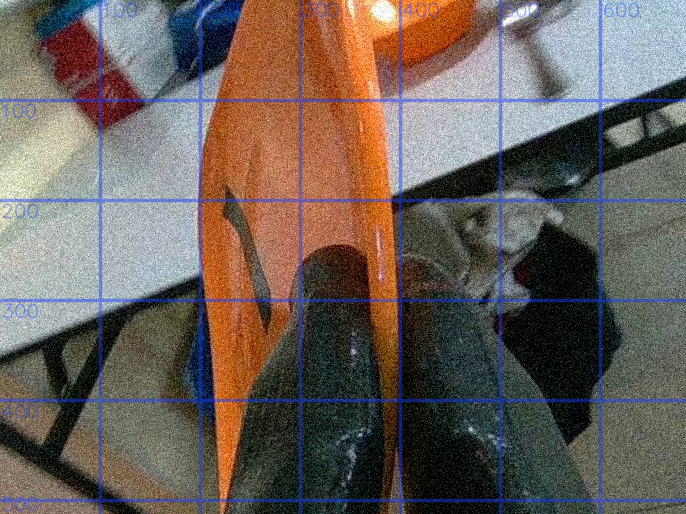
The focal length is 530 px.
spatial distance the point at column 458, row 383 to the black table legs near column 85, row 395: 0.869 meters
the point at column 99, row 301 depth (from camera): 0.464 meters
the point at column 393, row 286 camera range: 0.073 meters
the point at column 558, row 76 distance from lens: 0.347 meters
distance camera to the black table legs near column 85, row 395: 0.808 meters
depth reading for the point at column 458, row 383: 0.062 meters
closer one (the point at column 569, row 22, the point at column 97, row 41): the point at column 569, row 22
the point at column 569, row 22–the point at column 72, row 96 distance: 1.013 meters
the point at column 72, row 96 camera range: 1.076 meters
